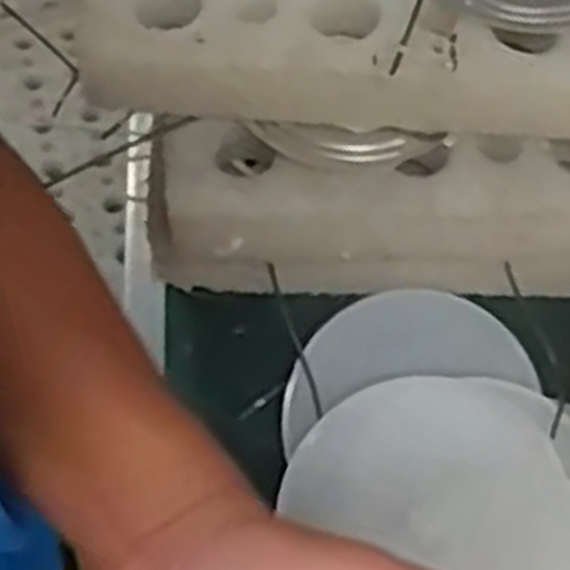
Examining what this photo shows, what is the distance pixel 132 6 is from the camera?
1.365 ft

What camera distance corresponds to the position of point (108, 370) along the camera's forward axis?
0.343 m

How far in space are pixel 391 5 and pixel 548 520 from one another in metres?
0.207

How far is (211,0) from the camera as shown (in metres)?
0.418

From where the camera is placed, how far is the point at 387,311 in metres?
0.482

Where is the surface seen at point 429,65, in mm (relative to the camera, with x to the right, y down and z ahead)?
(54, -82, 401)

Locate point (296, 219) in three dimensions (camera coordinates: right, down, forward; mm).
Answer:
(4, -26, 422)

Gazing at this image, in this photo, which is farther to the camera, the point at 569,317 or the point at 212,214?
the point at 569,317

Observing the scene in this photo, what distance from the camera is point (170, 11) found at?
0.416 m

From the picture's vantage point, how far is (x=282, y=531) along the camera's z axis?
31.1 cm

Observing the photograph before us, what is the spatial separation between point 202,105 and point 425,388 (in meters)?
0.148

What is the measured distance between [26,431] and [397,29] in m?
0.199

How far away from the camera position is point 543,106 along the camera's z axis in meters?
0.408

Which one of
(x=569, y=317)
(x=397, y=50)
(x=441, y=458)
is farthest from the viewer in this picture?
(x=569, y=317)

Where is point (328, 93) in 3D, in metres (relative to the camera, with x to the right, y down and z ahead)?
(0.016, -0.073, 0.411)

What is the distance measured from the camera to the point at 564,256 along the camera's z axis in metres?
0.457

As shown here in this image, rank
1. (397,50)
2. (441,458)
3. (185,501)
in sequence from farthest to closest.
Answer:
(441,458) > (397,50) > (185,501)

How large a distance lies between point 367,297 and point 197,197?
100 mm

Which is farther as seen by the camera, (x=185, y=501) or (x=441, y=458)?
(x=441, y=458)

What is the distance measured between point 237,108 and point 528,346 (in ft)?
0.542

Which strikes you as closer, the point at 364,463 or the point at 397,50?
the point at 397,50

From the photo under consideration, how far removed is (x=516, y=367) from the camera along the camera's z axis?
47.3 centimetres

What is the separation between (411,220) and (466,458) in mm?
98
